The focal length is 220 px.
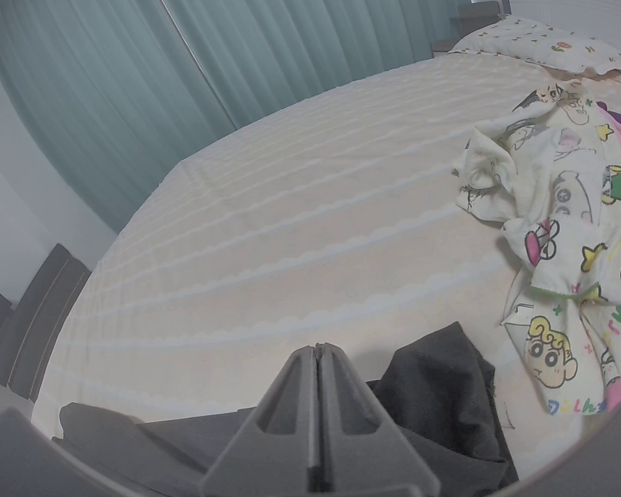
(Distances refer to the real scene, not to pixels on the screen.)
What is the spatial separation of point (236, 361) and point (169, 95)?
5.330ft

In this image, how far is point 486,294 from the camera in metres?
0.15

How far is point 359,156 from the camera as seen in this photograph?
1.190 feet

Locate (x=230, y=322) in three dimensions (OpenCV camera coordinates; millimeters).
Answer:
(-90, 85, 238)

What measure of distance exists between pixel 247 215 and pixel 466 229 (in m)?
0.32

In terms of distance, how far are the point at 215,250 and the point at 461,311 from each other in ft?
1.10

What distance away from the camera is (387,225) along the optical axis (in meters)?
0.24

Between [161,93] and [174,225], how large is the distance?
1269 millimetres

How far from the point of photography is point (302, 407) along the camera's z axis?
0.06 meters

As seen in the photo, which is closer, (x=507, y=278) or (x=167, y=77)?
(x=507, y=278)

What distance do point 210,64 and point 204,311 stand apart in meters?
1.41

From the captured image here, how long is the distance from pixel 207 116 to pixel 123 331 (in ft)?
4.57

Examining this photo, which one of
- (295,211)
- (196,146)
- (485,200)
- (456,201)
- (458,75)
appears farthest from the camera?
(196,146)

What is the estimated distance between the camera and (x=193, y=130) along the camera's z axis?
1276mm

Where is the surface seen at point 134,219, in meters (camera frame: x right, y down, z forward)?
(-0.701, -0.103, 0.736)

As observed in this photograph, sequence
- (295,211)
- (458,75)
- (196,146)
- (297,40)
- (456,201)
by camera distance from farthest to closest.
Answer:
1. (196,146)
2. (297,40)
3. (458,75)
4. (295,211)
5. (456,201)

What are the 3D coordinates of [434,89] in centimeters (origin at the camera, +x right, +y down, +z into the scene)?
(33.4, -42.0, 45.9)

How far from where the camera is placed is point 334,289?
0.716 feet

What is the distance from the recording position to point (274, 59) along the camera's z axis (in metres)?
1.00

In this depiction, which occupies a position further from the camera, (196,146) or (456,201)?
(196,146)

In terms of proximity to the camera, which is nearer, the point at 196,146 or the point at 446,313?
the point at 446,313

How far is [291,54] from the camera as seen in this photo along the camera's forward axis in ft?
3.23

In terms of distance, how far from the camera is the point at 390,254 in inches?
8.60
